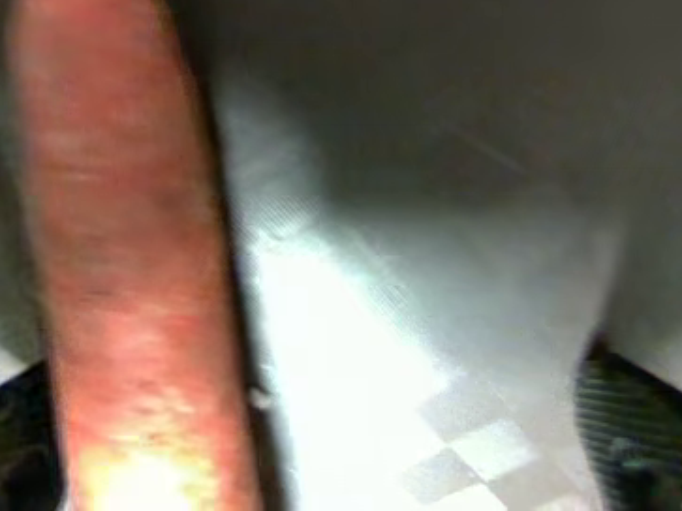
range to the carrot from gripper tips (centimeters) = 4.8
